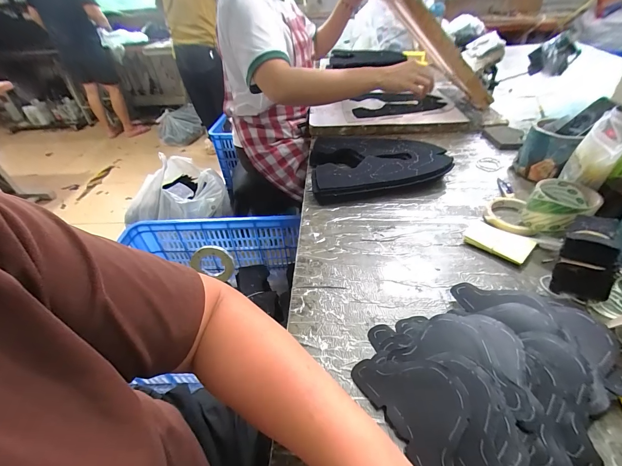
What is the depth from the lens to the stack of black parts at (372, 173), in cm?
67.9
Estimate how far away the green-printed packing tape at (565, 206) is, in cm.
48.8
